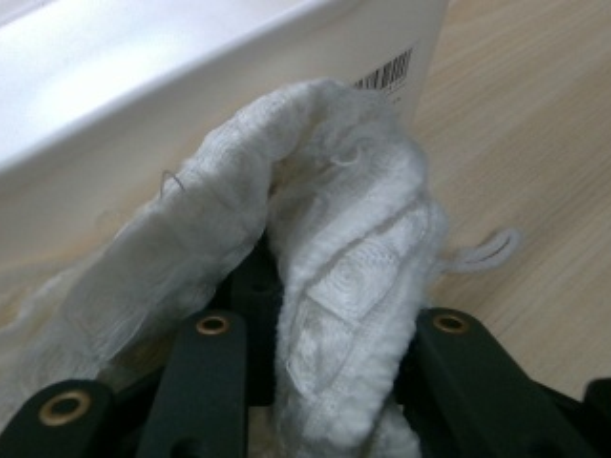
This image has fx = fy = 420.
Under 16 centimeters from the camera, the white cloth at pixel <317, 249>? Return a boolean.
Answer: true
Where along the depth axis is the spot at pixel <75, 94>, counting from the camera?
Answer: 18.9 centimeters
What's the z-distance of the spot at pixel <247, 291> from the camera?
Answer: 7.8 centimeters
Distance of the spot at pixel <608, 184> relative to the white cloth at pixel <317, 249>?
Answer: 13.3 centimeters
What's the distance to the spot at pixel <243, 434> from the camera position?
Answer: 5.1 centimeters
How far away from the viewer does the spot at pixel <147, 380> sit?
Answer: 6.8 centimeters
